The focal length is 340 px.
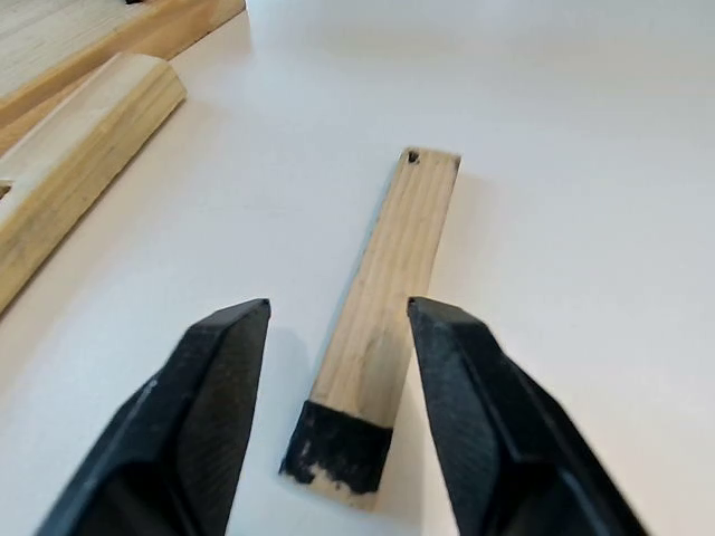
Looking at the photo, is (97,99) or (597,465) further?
(97,99)

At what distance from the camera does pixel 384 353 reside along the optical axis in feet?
0.338

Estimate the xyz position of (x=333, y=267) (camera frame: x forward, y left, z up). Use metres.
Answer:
(0.132, 0.007, 0.008)

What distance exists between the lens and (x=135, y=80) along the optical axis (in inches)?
6.41

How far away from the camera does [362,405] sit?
95mm

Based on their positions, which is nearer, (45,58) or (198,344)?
(198,344)

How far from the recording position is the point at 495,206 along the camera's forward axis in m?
0.144

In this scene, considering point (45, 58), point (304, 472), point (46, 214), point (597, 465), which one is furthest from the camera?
point (45, 58)

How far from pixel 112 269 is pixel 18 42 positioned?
169 millimetres

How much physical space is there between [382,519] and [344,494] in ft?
0.047

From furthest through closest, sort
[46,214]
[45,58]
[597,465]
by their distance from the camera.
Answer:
[45,58] > [46,214] > [597,465]

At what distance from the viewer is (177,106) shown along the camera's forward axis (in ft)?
0.620

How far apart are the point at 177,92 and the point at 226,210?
0.279ft

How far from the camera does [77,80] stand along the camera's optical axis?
172 millimetres

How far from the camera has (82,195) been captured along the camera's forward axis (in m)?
0.143

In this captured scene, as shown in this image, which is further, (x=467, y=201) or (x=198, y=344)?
(x=467, y=201)

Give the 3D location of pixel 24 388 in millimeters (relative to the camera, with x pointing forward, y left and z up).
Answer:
(108, 106, -33)

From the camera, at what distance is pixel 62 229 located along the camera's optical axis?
137 millimetres

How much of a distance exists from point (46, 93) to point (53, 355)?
0.447 ft

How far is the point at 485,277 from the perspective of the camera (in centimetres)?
12.7

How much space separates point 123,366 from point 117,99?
12.4 cm

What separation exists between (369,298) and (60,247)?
0.131 meters

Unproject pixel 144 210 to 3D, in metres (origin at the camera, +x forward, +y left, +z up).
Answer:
(0.150, 0.091, 0.034)
